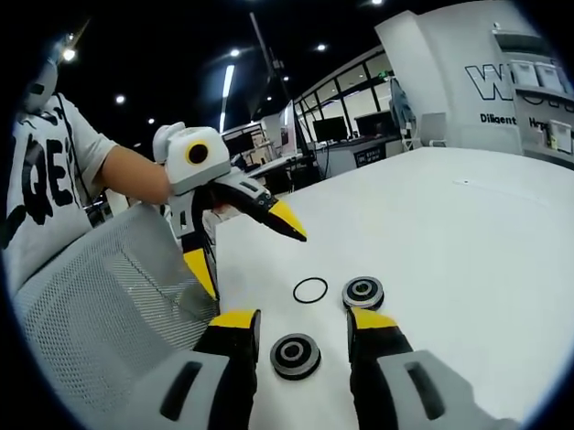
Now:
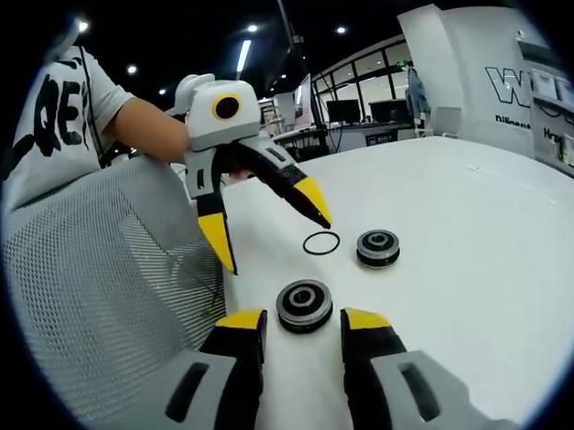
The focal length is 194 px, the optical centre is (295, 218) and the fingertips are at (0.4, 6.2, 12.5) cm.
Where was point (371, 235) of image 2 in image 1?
[355, 284]
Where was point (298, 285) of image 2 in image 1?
[288, 340]
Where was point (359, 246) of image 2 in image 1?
[344, 296]
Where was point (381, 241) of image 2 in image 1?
[365, 291]
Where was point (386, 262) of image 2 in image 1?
[372, 308]
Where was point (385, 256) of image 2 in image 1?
[370, 305]
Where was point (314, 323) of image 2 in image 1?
[303, 372]
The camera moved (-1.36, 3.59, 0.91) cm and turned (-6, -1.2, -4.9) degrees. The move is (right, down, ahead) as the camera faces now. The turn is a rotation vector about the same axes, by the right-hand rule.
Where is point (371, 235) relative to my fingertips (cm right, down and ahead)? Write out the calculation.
Same point in image 1: (355, 284)
Lens distortion: too large to triangulate
Depth ≈ 17.7 cm
Right of the camera ≈ 7.3 cm
Down from the camera ≈ 1.6 cm
Offset = (right, down, depth) − fingertips = (7.3, 1.6, 17.7) − (0.4, 6.2, 12.5) = (6.9, -4.6, 5.2) cm
Between the fingers? no
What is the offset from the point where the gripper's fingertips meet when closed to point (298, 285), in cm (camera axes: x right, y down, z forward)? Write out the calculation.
Same point in image 1: (288, 340)
Lens distortion: too large to triangulate
Depth ≈ 14.6 cm
Right of the camera ≈ 0.2 cm
Down from the camera ≈ 5.3 cm
Offset = (right, down, depth) − fingertips = (0.2, 5.3, 14.6) − (0.4, 6.2, 12.5) = (-0.2, -0.9, 2.1) cm
Between the fingers? no
